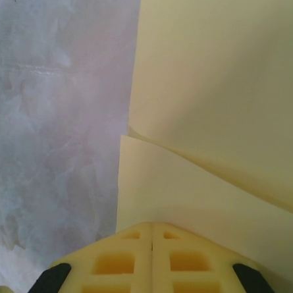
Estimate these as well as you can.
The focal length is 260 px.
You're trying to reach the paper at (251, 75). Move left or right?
right

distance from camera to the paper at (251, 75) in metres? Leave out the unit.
0.067

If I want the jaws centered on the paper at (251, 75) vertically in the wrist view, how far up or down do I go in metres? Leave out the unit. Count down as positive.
-0.058

